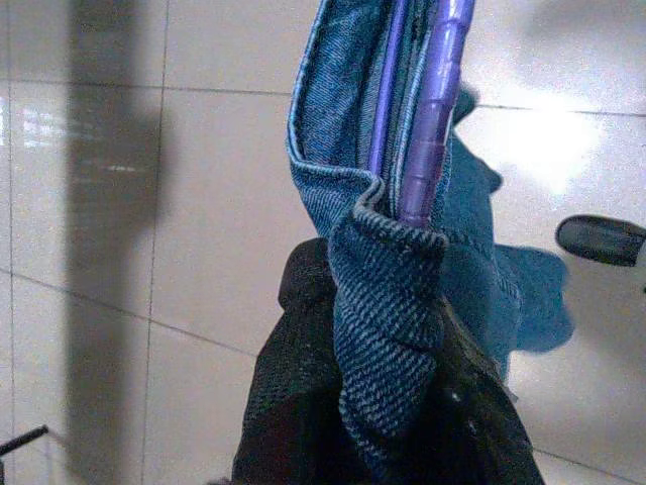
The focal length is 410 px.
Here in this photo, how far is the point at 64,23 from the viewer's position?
965 millimetres

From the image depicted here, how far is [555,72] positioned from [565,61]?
1.9 centimetres

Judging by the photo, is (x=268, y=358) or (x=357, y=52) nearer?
(x=268, y=358)

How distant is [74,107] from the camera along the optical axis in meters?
0.983

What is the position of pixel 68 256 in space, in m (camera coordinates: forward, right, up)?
(1.043, -0.662, -0.031)

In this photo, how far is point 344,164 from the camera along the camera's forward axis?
10.2 cm

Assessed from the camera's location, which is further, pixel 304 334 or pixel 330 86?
pixel 330 86

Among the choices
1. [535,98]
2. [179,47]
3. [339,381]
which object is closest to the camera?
[339,381]

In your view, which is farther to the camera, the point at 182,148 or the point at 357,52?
the point at 182,148

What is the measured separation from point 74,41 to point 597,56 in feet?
3.523

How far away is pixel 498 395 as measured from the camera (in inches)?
2.41

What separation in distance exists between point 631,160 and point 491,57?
10.09 inches

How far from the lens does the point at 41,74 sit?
1.007m

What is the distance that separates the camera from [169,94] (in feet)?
2.914

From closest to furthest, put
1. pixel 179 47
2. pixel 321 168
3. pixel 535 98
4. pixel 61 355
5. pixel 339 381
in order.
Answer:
1. pixel 339 381
2. pixel 321 168
3. pixel 535 98
4. pixel 179 47
5. pixel 61 355

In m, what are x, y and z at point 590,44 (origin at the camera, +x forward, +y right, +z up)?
(0.595, 0.384, 0.290)

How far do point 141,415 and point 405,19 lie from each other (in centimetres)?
114.5

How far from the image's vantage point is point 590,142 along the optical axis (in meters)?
0.608

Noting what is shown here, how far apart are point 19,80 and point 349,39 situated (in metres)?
1.271

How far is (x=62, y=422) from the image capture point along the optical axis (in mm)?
1131

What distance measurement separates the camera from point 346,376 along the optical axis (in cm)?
5.8

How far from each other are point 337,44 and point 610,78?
66.0 cm

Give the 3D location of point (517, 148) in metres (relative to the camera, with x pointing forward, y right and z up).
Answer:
(0.644, 0.299, 0.151)
